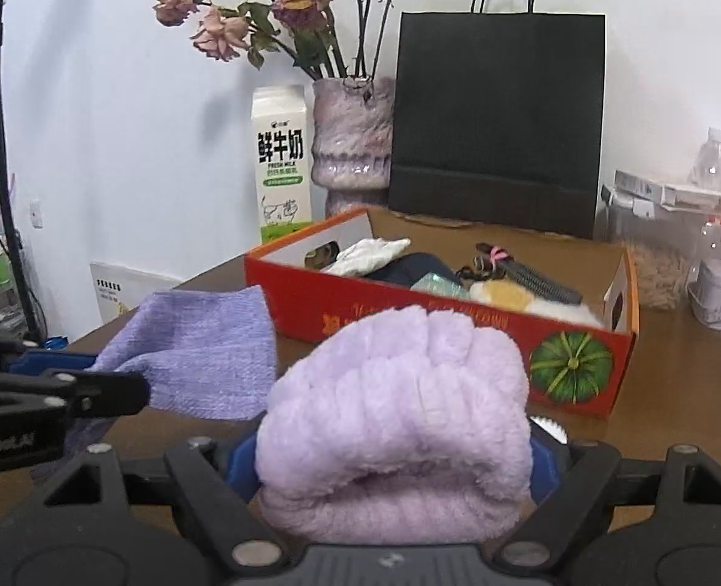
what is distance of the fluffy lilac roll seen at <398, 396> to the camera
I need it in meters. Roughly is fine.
0.10

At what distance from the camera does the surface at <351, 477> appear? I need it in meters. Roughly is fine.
0.10

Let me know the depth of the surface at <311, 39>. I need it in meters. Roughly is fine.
0.52

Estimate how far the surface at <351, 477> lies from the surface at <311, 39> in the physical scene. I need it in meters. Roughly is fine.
0.56

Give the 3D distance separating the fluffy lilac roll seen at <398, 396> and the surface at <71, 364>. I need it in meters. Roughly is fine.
0.13

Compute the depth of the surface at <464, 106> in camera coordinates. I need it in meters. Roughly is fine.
0.49

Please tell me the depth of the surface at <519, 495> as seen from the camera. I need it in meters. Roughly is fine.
0.11

